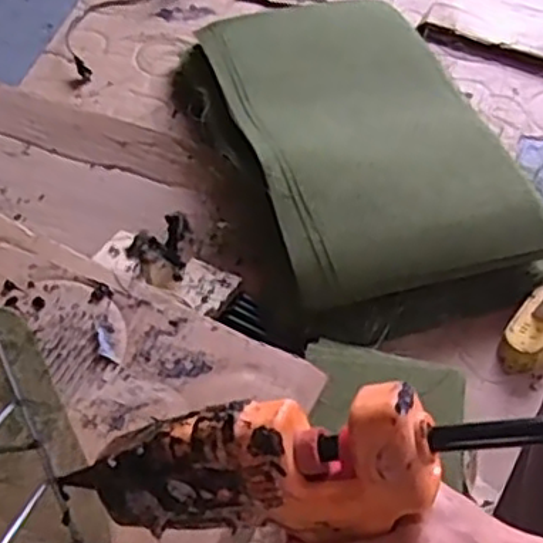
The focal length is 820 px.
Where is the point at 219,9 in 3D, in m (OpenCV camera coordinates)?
(-0.091, -0.461, 1.467)

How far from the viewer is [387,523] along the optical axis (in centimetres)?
33.2

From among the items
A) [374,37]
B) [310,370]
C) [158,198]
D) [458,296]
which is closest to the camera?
[310,370]

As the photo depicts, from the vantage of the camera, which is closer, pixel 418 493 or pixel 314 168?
pixel 418 493

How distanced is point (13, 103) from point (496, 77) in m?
0.761

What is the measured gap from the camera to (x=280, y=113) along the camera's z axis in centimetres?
111.8

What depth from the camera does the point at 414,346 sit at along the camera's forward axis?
0.995 m

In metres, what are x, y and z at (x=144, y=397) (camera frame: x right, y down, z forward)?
(-0.087, 0.087, 0.556)

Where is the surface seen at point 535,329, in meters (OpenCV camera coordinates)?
(0.314, 0.069, 0.965)

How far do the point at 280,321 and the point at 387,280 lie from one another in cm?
14.5

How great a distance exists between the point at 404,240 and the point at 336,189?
107 millimetres

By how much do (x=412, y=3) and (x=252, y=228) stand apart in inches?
25.92

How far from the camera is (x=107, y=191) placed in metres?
1.168

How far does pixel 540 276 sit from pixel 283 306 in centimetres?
33.5

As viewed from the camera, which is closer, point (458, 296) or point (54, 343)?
point (54, 343)

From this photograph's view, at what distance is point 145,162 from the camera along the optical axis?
1202 millimetres

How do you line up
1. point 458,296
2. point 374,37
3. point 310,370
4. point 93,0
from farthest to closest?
point 93,0
point 374,37
point 458,296
point 310,370

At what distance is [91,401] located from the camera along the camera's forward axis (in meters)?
0.555

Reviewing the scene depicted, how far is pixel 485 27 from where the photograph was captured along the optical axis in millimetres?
1395

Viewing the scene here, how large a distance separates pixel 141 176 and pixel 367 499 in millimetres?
924

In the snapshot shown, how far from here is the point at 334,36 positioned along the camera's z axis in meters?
1.342

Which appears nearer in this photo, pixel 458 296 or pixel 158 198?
pixel 458 296

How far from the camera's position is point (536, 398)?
94.6 cm
